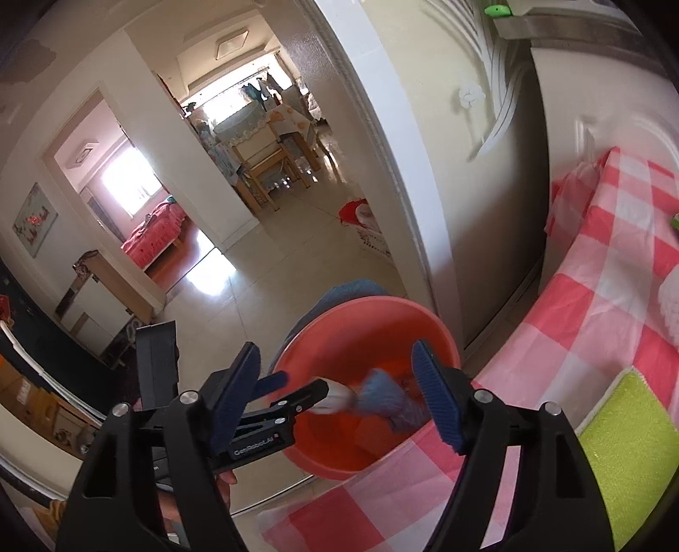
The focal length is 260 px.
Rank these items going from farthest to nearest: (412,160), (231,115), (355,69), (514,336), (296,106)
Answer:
(296,106), (231,115), (412,160), (355,69), (514,336)

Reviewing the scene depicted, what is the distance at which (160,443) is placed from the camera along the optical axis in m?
0.065

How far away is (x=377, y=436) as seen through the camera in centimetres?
36.4

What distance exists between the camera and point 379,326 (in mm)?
350

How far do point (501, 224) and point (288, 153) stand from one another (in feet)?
6.652

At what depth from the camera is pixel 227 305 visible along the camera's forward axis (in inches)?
60.54

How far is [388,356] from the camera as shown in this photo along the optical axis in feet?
1.394

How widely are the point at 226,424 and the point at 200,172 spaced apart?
7.141 ft

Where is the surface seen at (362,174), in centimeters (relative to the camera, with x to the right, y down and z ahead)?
(4.9, -19.3, 46.3)

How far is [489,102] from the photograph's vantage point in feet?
1.045

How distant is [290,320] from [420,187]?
3.297 feet

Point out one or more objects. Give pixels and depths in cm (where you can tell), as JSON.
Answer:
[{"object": "basin", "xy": [361, 323], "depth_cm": 35.0}, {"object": "blue wad", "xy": [382, 397]}, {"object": "white scrubber", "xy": [671, 306]}, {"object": "white wad", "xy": [335, 397], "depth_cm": 22.8}]

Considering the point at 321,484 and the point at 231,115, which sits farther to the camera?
the point at 231,115

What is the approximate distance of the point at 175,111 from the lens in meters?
1.401

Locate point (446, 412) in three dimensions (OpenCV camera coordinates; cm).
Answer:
(3.8, 4.7, 7.6)

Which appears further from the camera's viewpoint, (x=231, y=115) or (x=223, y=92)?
(x=223, y=92)

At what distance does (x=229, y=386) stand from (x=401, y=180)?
0.276 m

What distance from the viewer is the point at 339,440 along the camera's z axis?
33.8 cm
